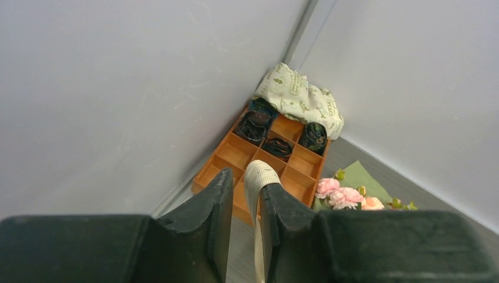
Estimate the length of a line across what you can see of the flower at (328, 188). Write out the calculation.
True size ≈ 5.1 cm
Opposite edges: (317, 188), (338, 188)
Size in pixels = 338 − 317 = 21 px
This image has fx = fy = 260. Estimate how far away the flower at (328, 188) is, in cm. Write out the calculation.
Distance = focal length × true size ÷ size in pixels = 260 × 5.1 ÷ 21 = 63.1 cm
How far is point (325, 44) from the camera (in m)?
0.73
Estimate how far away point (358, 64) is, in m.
0.71
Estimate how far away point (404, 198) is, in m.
0.76
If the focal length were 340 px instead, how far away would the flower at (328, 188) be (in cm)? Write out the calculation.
Distance = focal length × true size ÷ size in pixels = 340 × 5.1 ÷ 21 = 82.6 cm
